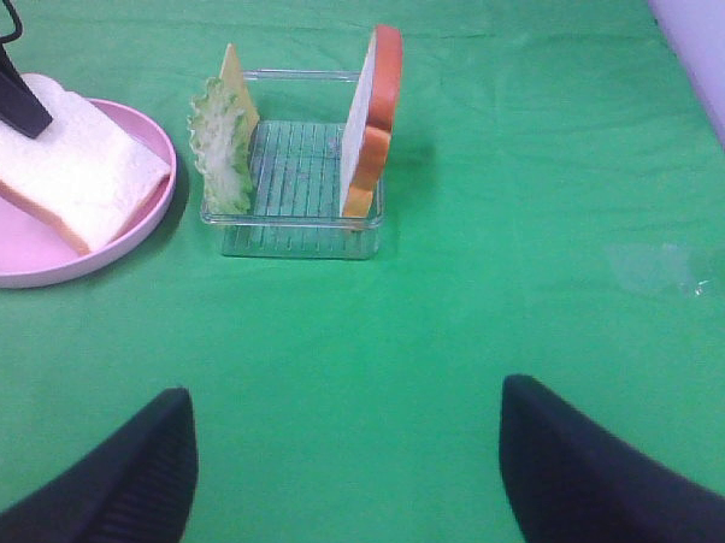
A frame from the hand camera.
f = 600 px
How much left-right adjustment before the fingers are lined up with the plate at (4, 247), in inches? left by 9.8
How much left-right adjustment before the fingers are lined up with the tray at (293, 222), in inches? left by 1.1
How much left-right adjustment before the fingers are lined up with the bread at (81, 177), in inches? left by 7.6
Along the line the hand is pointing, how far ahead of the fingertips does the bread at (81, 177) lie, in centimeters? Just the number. 36.8
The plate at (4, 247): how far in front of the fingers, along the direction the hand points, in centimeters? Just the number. 34.0
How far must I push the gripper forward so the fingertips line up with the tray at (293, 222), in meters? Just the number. 0.314
